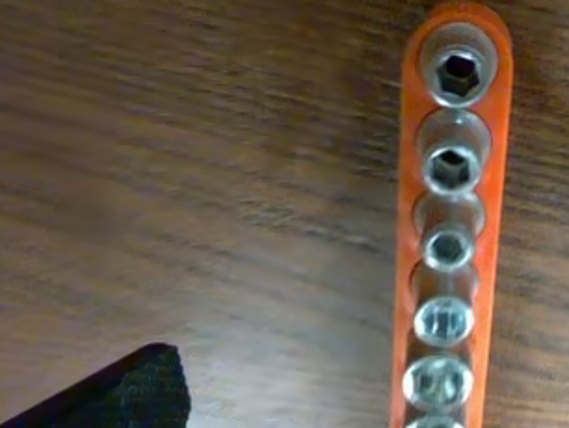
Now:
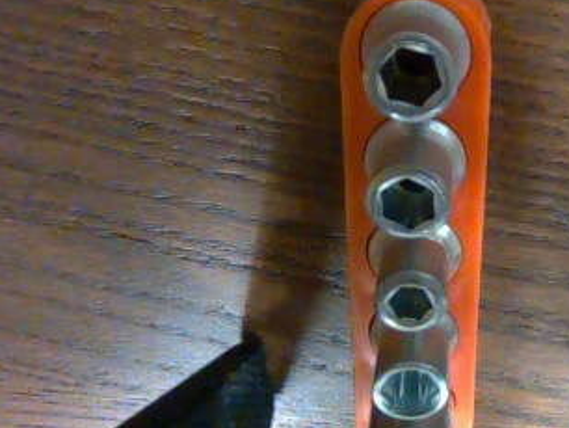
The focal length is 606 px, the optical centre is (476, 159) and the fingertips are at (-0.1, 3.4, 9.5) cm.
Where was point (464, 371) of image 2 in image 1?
[482, 313]
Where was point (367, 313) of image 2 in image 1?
[405, 263]
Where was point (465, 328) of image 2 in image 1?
[485, 277]
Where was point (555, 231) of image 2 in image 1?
[556, 209]
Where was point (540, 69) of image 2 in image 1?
[548, 78]
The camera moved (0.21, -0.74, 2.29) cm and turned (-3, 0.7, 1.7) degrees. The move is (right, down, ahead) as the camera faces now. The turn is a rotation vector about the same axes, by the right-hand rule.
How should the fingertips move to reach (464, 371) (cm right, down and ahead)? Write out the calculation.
Same point in image 1: (482, 313)
Lens distortion: small
With the camera's turn undone = (482, 313) rotated by (3, -0.7, -1.7) degrees = (479, 279)
Shift in y = 279 − 371 = -92 px
Pixels from centre = 279 − 159 = 120 px
Depth = (focal length × move down − pixels from centre × move ahead) ÷ shift = (606 × (-0.74) − 120 × 2.29) ÷ (-92) = (-448.44 − 274.8) ÷ (-92) = -723.24 ÷ (-92) = 7.9 cm
Right of the camera = (x − centre x) × depth ÷ focal length = (464 − 476) × 7.9 ÷ 606 = -0.2 cm
Down from the camera = (y − centre y) × depth ÷ focal length = (371 − 159) × 7.9 ÷ 606 = 2.8 cm
From the fingertips = (right, down, depth) − fingertips = (-0.2, 2.8, 7.9) − (-0.1, 3.4, 9.5) = (-0.1, -0.6, -1.6) cm
Is that point where the fingertips would close? maybe
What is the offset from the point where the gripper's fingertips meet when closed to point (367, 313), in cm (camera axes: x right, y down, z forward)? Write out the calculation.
Same point in image 1: (405, 263)
Lens distortion: small
With the camera's turn undone = (405, 263) rotated by (3, -0.7, -1.7) degrees = (401, 233)
Shift in y = 233 − 313 = -80 px
Pixels from centre = 233 − 159 = 74 px
Depth = (focal length × move down − pixels from centre × move ahead) ÷ shift = (606 × (-0.74) − 74 × 2.29) ÷ (-80) = (-448.44 − 169.46) ÷ (-80) = -617.9 ÷ (-80) = 7.7 cm
Right of the camera = (x − centre x) × depth ÷ focal length = (367 − 476) × 7.7 ÷ 606 = -1.4 cm
Down from the camera = (y − centre y) × depth ÷ focal length = (313 − 159) × 7.7 ÷ 606 = 2.0 cm
From the fingertips = (right, down, depth) − fingertips = (-1.4, 2.0, 7.7) − (-0.1, 3.4, 9.5) = (-1.3, -1.4, -1.8) cm
Is that point where the fingertips would close? no
